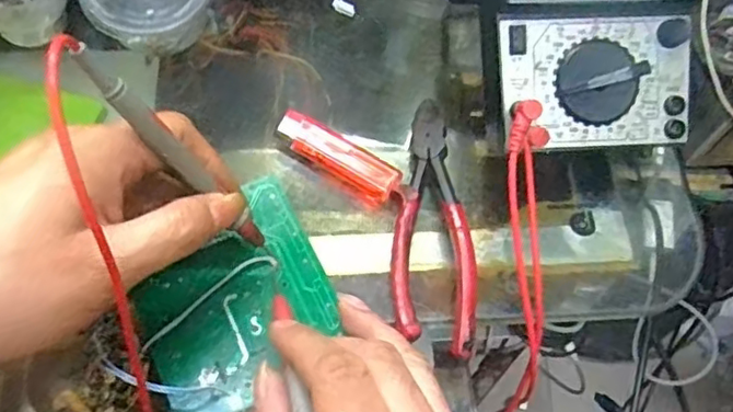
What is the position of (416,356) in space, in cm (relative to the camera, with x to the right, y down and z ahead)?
(2.2, 6.7, 30.0)

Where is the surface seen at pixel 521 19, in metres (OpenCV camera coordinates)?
(0.084, -0.101, 0.366)

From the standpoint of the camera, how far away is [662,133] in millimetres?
379

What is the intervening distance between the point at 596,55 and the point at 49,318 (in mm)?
302

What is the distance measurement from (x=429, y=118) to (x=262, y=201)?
112 mm

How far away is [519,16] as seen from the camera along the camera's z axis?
0.364 meters

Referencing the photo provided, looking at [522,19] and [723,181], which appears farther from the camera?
[723,181]

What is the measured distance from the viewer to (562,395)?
1.171 metres

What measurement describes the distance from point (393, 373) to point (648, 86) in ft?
0.741

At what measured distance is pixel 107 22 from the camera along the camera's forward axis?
0.402 metres

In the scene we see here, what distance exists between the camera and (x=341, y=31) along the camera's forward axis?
51.5 cm

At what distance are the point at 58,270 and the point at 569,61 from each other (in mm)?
278

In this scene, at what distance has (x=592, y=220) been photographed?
1.302 ft

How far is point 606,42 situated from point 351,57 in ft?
0.674

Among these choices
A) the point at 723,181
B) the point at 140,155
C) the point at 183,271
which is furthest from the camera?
the point at 723,181

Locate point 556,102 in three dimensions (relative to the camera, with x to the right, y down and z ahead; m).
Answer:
(0.104, -0.057, 0.370)

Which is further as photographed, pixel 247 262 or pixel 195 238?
pixel 247 262

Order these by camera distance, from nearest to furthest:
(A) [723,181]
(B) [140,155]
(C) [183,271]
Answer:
(B) [140,155] → (C) [183,271] → (A) [723,181]

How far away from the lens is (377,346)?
284 mm

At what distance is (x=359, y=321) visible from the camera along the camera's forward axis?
0.320 metres

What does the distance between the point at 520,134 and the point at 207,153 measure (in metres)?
0.156

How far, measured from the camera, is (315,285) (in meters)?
0.344

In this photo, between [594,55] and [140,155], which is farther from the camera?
[594,55]
